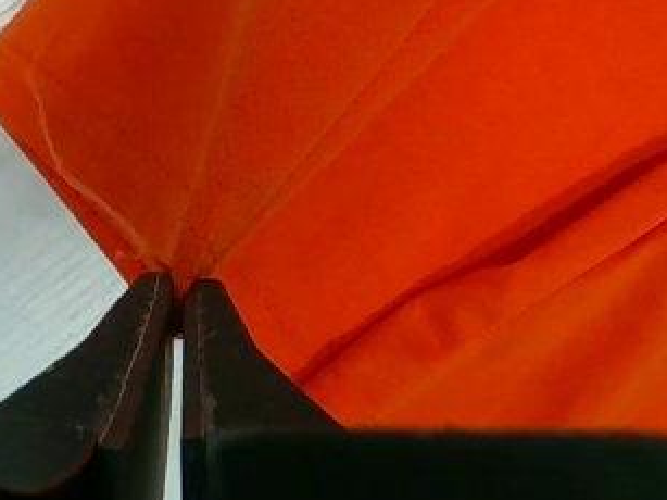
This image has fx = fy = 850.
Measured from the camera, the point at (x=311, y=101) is 8.9 in away.
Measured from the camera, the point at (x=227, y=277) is 9.6 in away.
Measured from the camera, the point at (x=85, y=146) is 8.7 in away.
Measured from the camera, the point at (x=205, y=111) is 8.8 in away.
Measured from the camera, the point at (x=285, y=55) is 8.7 in away.
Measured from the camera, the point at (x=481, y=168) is 10.0 in away.
